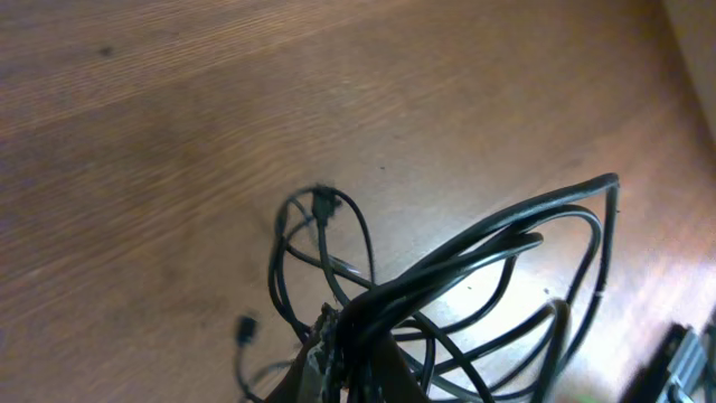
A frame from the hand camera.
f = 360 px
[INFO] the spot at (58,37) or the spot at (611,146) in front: the spot at (58,37)
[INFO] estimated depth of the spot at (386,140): 359 millimeters
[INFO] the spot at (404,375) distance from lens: 63 millimeters
